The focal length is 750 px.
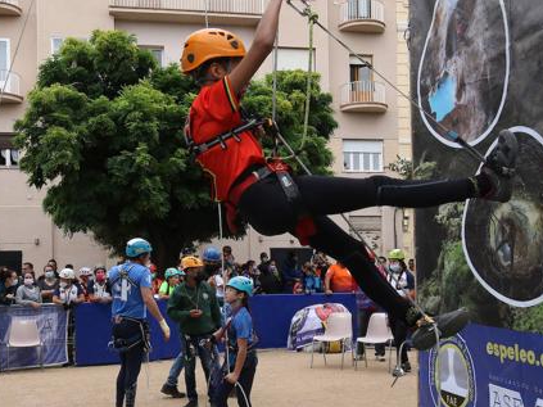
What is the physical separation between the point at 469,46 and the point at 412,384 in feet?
18.0

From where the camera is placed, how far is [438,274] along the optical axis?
6227mm

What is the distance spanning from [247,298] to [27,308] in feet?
21.7

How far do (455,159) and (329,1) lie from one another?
22495mm

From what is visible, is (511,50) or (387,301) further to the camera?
(511,50)

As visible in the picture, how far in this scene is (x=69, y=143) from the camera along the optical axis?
17.9m

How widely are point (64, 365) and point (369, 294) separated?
9.53m

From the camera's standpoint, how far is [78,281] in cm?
1377

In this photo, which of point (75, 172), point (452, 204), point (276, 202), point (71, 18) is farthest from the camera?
point (71, 18)

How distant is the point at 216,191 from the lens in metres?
4.21

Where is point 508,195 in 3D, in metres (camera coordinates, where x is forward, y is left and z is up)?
(3.79, -1.22, 0.04)

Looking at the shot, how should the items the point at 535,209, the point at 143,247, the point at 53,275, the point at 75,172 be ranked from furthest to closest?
the point at 75,172 → the point at 53,275 → the point at 143,247 → the point at 535,209

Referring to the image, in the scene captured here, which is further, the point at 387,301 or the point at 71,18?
the point at 71,18

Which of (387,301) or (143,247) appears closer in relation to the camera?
(387,301)

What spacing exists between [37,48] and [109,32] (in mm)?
6159

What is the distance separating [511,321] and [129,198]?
48.0ft

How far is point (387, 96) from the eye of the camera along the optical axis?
91.1 feet

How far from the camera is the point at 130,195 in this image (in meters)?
18.8

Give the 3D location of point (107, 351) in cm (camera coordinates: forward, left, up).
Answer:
(1278, 278, -250)

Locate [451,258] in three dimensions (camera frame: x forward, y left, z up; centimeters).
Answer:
(600, -146, -45)

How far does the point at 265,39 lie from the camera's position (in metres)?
3.74

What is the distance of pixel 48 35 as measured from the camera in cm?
2516

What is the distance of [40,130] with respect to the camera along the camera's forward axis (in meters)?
18.6
